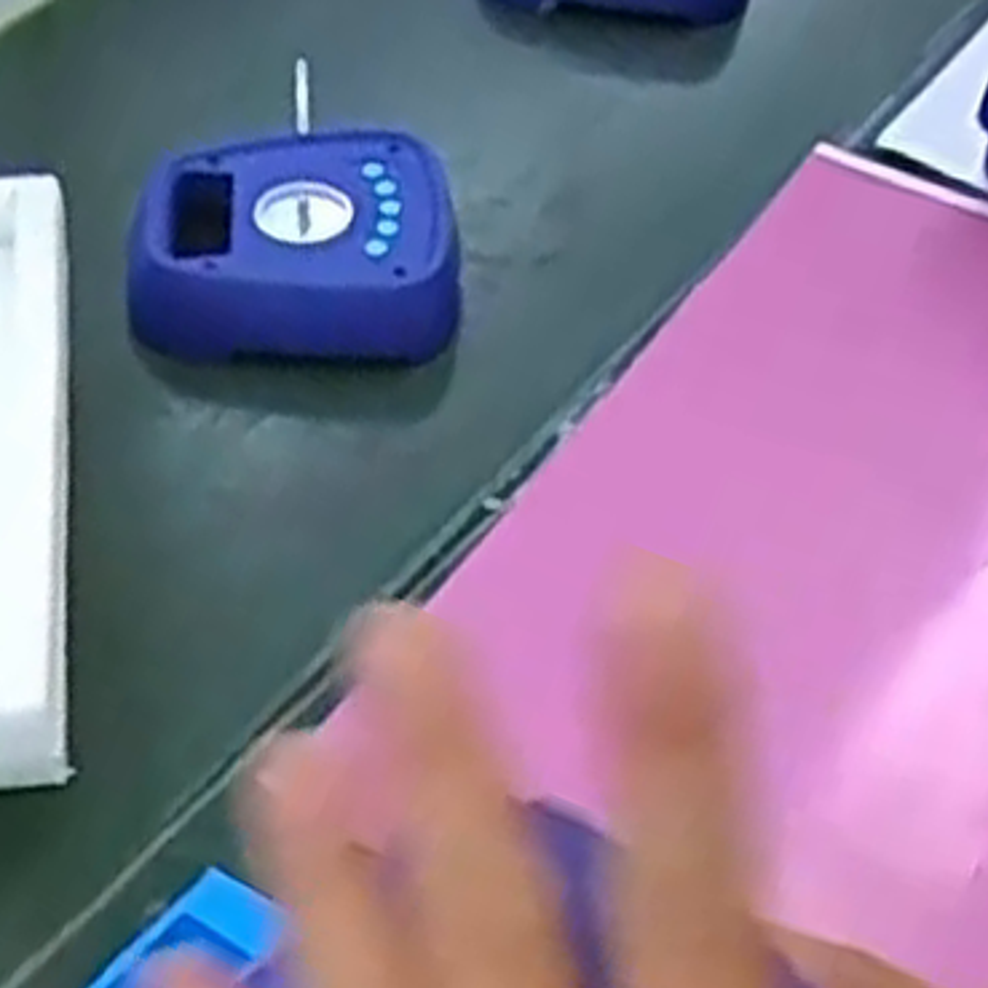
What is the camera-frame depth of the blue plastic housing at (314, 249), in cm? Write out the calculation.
Opposite edges: (129, 247), (461, 247)
Physical size parallel to the image plane ≈ 18.4 cm
Apparent size = 461 − 129 = 332 px
Focal length ≈ 1740 px
Distance from the camera = focal length × physical size / apparent size = 1740 × 18.4 / 332 = 96.4 cm
